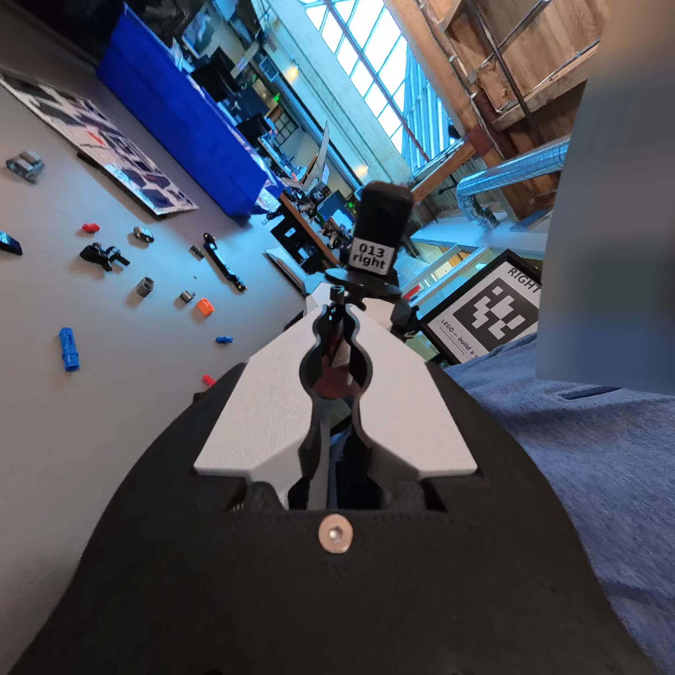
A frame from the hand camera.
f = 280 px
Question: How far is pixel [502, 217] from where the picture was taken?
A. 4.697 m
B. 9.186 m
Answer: A

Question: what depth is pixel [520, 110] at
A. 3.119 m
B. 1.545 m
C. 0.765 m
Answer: A

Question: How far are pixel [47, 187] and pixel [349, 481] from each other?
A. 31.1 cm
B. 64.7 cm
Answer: A

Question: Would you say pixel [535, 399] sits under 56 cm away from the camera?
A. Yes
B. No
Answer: A

